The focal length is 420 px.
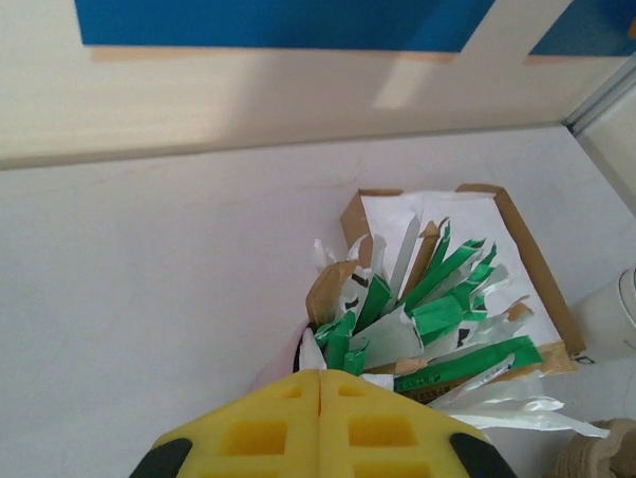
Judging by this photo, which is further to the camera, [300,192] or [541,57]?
[541,57]

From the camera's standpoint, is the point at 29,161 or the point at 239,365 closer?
the point at 239,365

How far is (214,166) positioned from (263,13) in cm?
17.1

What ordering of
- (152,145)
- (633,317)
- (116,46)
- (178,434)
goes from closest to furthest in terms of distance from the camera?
(178,434)
(116,46)
(633,317)
(152,145)

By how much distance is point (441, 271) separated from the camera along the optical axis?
0.716 feet

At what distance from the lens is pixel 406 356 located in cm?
18.7

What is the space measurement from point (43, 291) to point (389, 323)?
12.32 inches

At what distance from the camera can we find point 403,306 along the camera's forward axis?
189mm

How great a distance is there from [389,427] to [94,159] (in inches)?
17.84

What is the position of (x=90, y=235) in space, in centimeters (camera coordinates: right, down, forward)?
(-21.5, -0.3, 38.8)

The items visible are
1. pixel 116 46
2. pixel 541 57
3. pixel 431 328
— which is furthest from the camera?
pixel 541 57

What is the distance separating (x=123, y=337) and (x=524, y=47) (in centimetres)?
58.9

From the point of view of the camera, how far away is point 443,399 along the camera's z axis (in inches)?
8.90

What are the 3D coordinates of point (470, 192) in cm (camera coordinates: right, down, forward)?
(18.8, -5.7, 51.2)

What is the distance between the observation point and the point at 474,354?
0.21 meters

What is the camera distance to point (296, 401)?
7.6cm

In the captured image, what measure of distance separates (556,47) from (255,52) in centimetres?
43.7

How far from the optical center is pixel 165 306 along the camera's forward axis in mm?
377

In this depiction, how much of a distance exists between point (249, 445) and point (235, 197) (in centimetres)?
40.2

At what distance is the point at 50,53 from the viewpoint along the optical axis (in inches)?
12.95

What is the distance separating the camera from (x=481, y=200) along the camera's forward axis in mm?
515

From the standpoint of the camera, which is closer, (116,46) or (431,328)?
(431,328)

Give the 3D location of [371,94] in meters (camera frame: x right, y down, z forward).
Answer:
(0.067, -0.180, 0.519)
